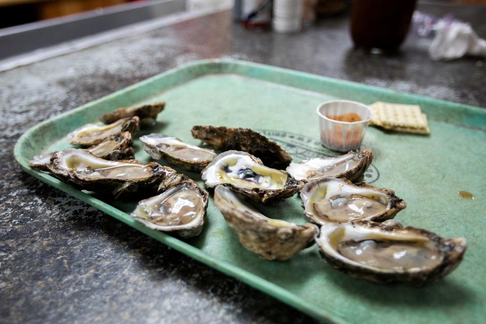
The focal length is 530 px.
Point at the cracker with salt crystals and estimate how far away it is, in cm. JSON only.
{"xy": [400, 118], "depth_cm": 48.3}
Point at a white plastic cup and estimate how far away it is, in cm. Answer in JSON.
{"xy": [342, 128], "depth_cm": 43.6}
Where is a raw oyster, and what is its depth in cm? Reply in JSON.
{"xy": [389, 251], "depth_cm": 32.7}
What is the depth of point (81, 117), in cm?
48.7
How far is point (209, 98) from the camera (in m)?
0.543
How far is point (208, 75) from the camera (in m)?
0.601
